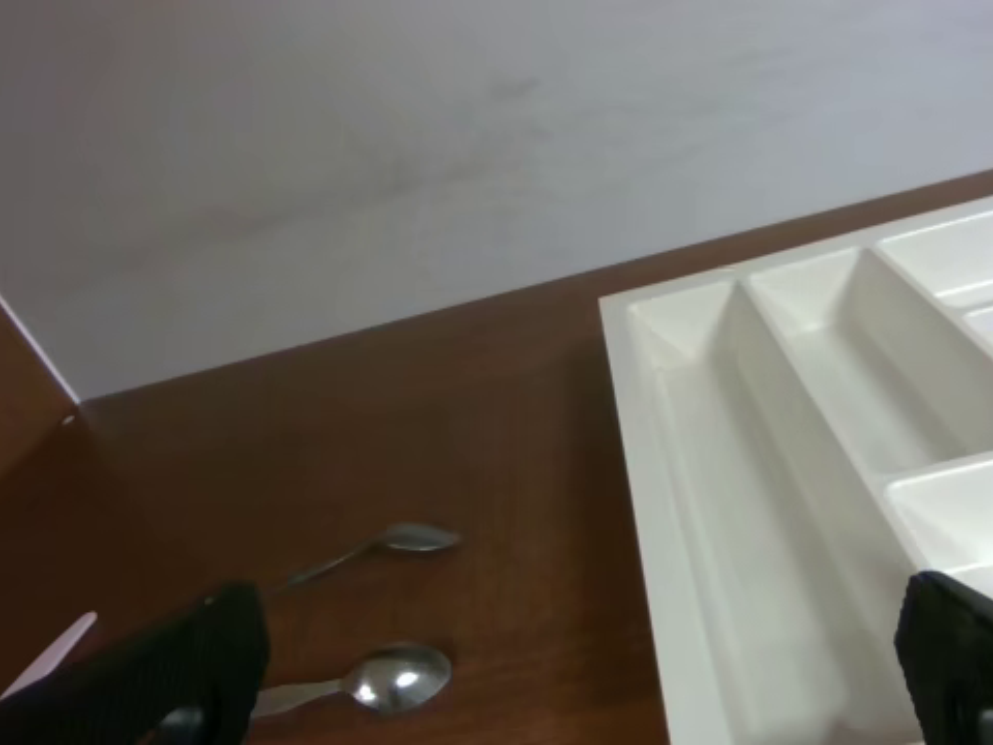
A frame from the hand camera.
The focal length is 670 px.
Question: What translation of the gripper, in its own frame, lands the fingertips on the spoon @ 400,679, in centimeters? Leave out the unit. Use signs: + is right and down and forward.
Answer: [-7.9, 16.7, 12.5]

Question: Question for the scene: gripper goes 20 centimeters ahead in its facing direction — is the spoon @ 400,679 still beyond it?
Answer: no

